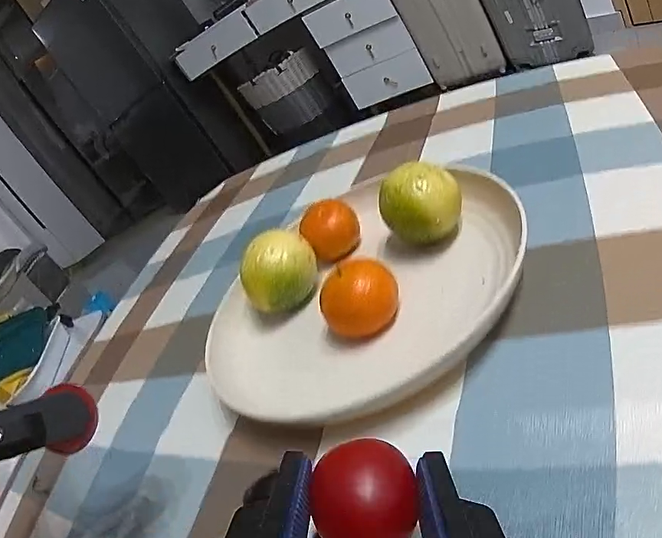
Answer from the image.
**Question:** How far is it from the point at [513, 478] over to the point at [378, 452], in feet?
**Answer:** ~0.2 feet

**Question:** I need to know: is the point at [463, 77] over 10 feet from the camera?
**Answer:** no

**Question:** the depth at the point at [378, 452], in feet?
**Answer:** ~0.4 feet

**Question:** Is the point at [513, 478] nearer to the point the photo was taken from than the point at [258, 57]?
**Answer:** yes

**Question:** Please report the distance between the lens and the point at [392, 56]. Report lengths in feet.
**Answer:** ~5.6 feet

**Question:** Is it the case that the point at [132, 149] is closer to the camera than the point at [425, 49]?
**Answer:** no

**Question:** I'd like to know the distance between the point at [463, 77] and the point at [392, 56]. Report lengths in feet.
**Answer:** ~0.9 feet

